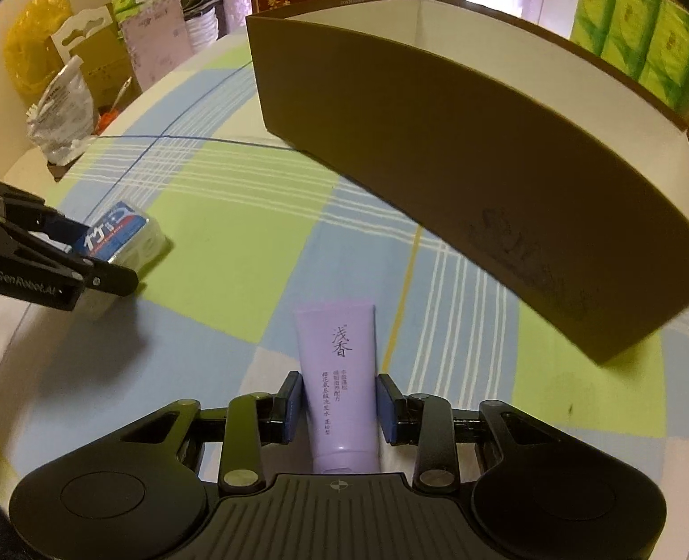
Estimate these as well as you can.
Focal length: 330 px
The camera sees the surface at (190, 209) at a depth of 24cm.
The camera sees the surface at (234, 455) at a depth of 6cm.
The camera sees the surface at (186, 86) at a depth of 37cm.
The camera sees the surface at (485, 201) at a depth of 17cm.
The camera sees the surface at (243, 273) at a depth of 21cm.
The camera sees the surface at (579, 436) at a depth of 15cm.
